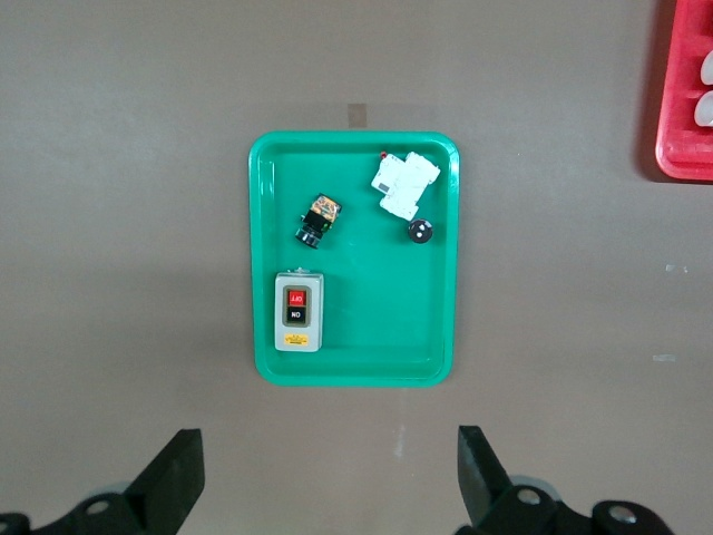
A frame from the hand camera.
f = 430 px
[request] Give me the range from the camera to the green tray at pixel (368, 322). Use a full sentence.
[reply] The green tray at pixel (368, 322) has a depth from the camera of 0.594 meters.
[request] Does the spot at (675, 95) lie beyond 0.28 meters of the camera? Answer yes or no.
[reply] Yes
[request] What is the Euclidean distance between the green tray at pixel (368, 322) and the spot at (413, 311)? Use a full sentence.
[reply] The segment joining the green tray at pixel (368, 322) and the spot at (413, 311) has a length of 0.064 meters.
